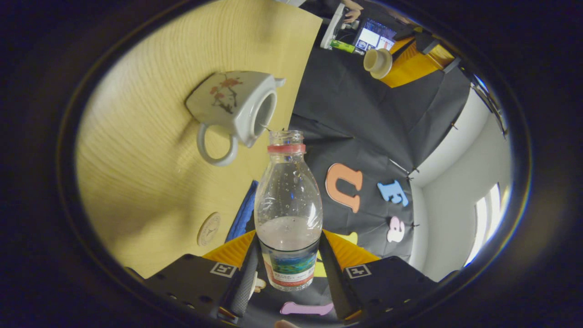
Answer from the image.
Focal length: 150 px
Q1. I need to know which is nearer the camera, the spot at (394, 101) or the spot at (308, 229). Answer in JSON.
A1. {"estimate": "spot at (308, 229)"}

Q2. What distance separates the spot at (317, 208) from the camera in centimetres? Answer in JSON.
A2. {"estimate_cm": 10.8}

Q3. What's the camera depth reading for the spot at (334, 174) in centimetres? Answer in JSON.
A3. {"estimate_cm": 92.6}

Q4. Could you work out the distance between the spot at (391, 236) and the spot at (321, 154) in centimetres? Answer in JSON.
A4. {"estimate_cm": 92.0}

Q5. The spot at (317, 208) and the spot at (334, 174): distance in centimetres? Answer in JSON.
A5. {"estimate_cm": 85.7}

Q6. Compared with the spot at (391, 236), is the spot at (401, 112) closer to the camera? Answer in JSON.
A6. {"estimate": false}

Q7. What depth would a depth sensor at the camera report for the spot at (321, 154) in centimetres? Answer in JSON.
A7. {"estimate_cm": 97.3}

